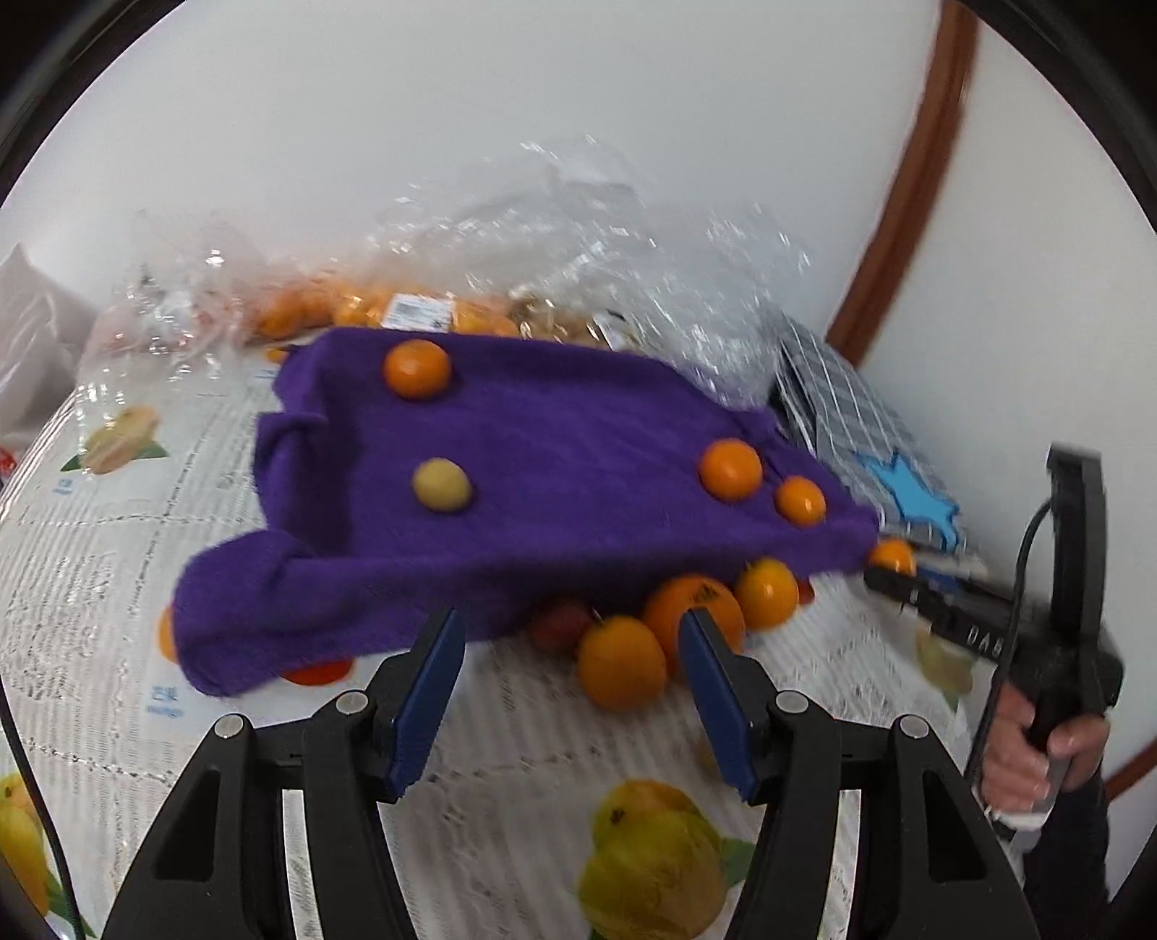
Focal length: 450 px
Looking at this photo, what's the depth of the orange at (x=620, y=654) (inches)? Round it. 6 in or so.
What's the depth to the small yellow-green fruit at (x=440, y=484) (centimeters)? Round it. 19 cm from the camera.
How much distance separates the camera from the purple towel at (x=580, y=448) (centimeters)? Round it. I'd say 27 cm.
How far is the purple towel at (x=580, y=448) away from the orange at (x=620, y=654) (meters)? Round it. About 0.16 m.
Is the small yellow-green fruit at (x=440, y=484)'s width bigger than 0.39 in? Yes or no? Yes.
